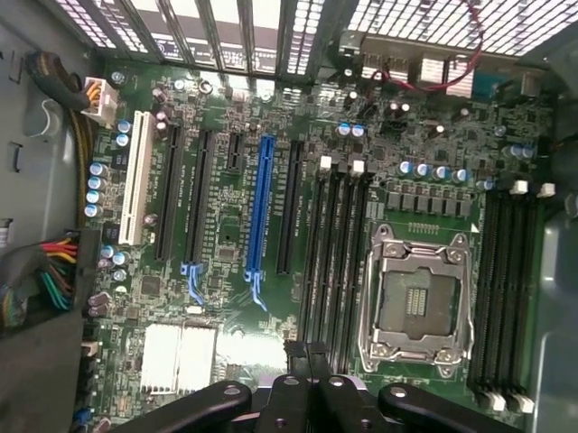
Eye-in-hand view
**Please tell me the depth of pixel (433, 159) as seen from the camera. Round it. Use a full sentence.**
The estimated depth of pixel (433, 159) from the camera is 10 inches.

**I'd like the distance from the camera to pixel (47, 228). Round it. Use a full sentence.**
Looking through the camera, pixel (47, 228) is about 8 inches away.

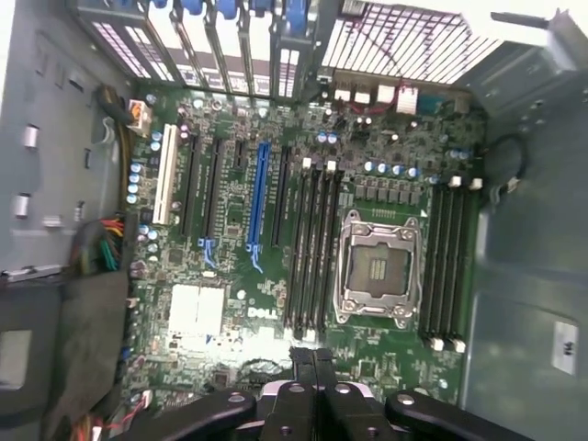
**Please tell me the depth of pixel (569, 185) as seen from the camera. Round it. Use a full sentence.**
The estimated depth of pixel (569, 185) from the camera is 9 inches.

**I'd like the distance from the camera to pixel (152, 272). Round it. Use a full sentence.**
Looking through the camera, pixel (152, 272) is about 13 inches away.

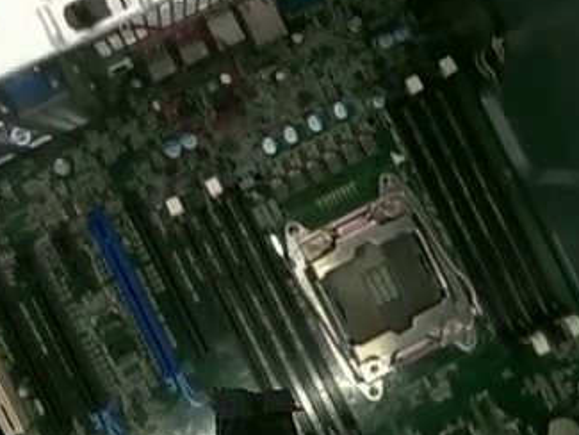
**Please tell me the depth of pixel (75, 36) as seen from the camera. Round it. Use a full sentence.**
The estimated depth of pixel (75, 36) from the camera is 8 inches.

**I'd like the distance from the camera to pixel (570, 407). Round it. Use a full sentence.**
Looking through the camera, pixel (570, 407) is about 16 inches away.

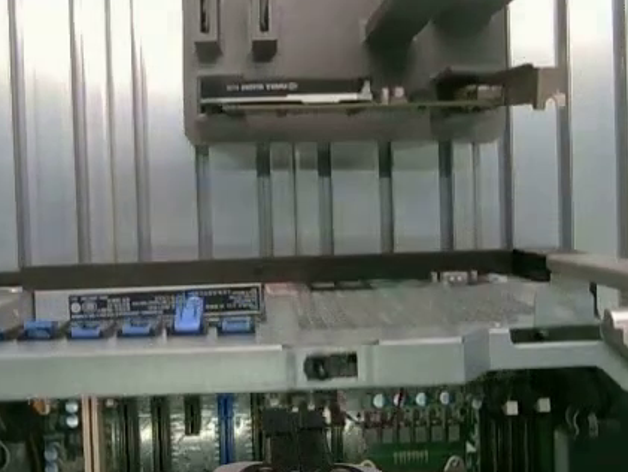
**Please tell me the depth of pixel (612, 51) as seen from the camera. Round it. Use a full sentence.**
The estimated depth of pixel (612, 51) from the camera is 16 inches.

**I'd like the distance from the camera to pixel (99, 389). Round it. Use a full sentence.**
Looking through the camera, pixel (99, 389) is about 8 inches away.

